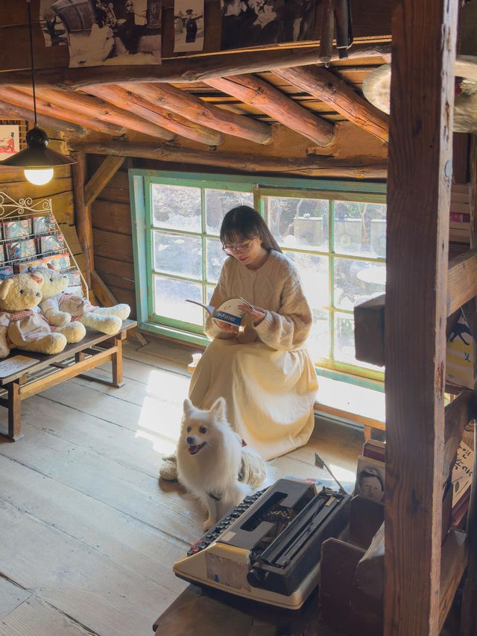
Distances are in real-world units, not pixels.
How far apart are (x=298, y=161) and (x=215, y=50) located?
164cm

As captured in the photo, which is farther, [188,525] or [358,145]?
[358,145]

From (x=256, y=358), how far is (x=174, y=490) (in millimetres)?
814

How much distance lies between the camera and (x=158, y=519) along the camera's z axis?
121 inches

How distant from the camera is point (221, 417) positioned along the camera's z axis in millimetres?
2818

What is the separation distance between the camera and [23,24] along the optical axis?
2.90 meters

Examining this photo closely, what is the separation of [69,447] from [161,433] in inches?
21.3

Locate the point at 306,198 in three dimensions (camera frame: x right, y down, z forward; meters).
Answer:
(0.42, -0.74, 3.93)

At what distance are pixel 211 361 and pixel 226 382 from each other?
6.9 inches

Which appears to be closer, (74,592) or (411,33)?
(411,33)

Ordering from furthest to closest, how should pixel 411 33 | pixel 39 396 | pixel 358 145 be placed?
pixel 39 396, pixel 358 145, pixel 411 33

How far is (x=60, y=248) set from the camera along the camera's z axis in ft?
15.4

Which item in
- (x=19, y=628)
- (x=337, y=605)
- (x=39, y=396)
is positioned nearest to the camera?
(x=337, y=605)

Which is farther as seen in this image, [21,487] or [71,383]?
[71,383]

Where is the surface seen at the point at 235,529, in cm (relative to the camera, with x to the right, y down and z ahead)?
(-1, 54, 164)

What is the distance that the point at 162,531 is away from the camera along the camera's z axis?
9.82ft

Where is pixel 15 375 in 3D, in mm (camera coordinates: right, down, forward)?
(-1286, 333, 3664)

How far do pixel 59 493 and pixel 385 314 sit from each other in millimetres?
2601

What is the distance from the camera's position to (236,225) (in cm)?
332

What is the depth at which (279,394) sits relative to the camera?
3561 millimetres

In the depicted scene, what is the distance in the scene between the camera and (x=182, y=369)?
475 cm

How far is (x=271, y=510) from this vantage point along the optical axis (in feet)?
5.66

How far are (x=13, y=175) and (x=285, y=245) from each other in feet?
6.82
